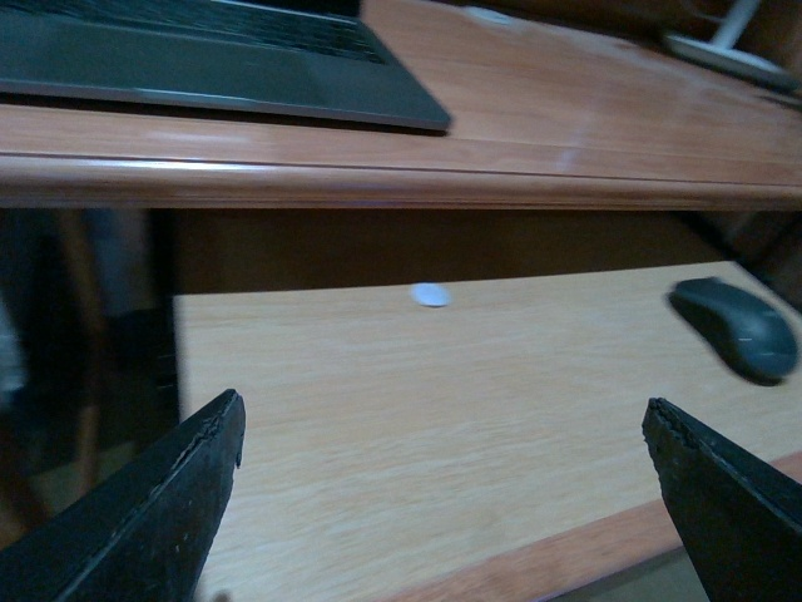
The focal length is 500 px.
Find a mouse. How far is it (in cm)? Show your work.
Position in the image: (749, 335)
Endpoints: (713, 348), (761, 300)
Apparent span = √((761 - 713)² + (348 - 300)²) = 68 px
Actual span ≈ 4.8 cm
Depth = focal length × actual span / apparent span = 500 × 4.8 / 68 = 35.3 cm
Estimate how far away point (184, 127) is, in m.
0.235
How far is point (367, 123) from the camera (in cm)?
29.2
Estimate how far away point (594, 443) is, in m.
0.266
